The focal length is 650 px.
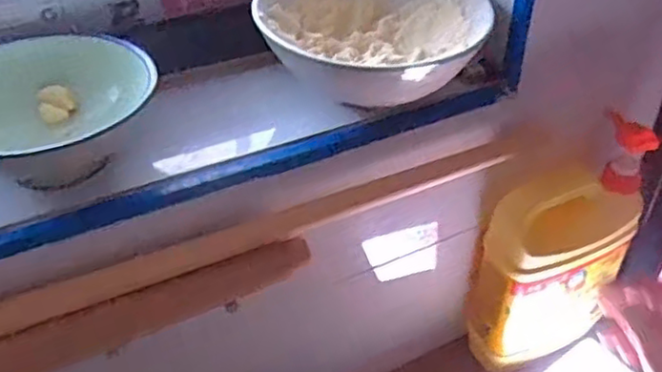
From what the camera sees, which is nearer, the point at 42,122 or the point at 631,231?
the point at 42,122

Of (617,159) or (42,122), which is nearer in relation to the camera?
(42,122)

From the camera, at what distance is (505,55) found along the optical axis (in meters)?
0.477

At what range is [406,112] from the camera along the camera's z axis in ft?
1.642

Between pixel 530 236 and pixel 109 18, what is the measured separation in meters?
0.360

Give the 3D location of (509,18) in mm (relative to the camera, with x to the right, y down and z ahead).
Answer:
(132, -123, 468)

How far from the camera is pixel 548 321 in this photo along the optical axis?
598 millimetres

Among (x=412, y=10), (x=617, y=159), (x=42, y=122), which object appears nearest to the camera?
(x=42, y=122)

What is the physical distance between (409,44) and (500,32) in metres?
0.068

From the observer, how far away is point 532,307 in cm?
60.2

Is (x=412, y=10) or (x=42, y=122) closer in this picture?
(x=42, y=122)

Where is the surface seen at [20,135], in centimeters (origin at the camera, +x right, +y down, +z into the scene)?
(-18.9, -3.1, 41.5)

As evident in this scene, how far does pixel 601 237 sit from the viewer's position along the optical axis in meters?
0.543

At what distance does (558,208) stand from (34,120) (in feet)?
1.294

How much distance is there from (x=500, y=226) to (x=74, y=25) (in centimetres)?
35.7

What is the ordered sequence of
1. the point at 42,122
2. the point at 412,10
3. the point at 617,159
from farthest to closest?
the point at 617,159 > the point at 412,10 > the point at 42,122

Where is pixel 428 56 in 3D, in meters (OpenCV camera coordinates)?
(0.071, -0.093, 0.461)

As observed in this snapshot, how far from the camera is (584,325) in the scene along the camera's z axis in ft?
1.924

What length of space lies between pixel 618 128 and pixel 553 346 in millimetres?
209

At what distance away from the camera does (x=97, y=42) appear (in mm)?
426

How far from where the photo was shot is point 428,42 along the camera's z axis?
46.9 cm

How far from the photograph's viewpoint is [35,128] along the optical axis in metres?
0.421

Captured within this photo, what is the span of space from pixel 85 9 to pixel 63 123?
0.273 ft
